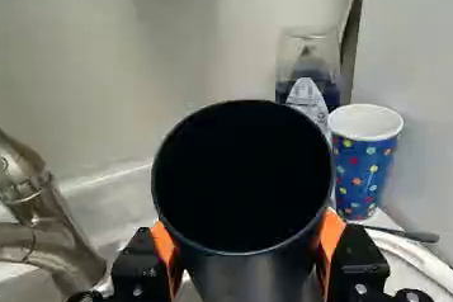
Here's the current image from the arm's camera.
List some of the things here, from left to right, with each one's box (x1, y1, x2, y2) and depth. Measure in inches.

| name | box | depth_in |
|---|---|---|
| dish soap bottle | [275, 29, 341, 135] | 14.9 |
| blue paper cup | [329, 104, 404, 221] | 13.2 |

